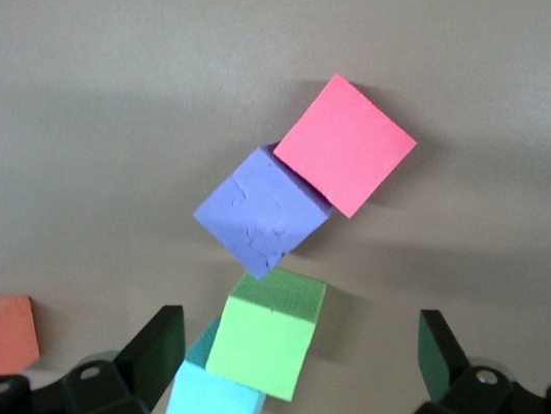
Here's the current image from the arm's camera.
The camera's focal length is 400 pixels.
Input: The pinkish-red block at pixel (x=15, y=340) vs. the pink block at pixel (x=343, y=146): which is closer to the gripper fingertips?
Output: pink block
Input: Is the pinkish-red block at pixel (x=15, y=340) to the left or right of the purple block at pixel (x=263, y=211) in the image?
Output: left
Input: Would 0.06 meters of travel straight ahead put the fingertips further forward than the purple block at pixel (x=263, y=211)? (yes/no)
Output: No.
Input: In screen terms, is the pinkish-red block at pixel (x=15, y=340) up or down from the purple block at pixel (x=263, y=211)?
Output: down
